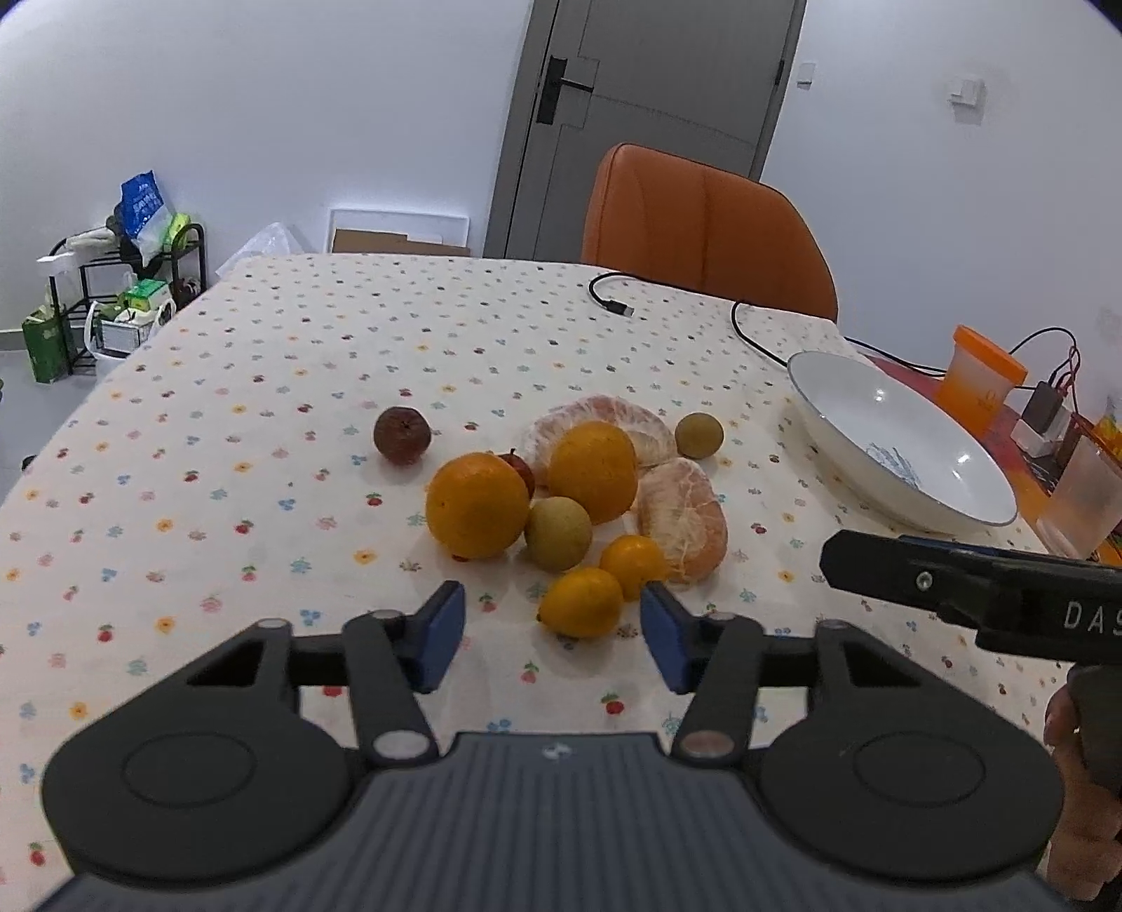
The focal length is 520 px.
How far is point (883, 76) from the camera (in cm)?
87.9
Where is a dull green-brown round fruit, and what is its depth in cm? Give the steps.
Location: (559, 532)
Opposite edges: (525, 531), (592, 540)
Apparent span = √((592 − 525)² + (540 − 531)²) = 68 px
Actual span ≈ 2.5 cm
Distance = focal length × actual span ÷ apparent span = 520 × 2.5 ÷ 68 = 19.1 cm
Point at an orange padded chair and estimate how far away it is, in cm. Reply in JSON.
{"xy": [701, 224], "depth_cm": 66.2}
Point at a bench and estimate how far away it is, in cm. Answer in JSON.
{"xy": [210, 392], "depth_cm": 23.8}
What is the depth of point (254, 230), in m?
1.369
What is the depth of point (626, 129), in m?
1.381
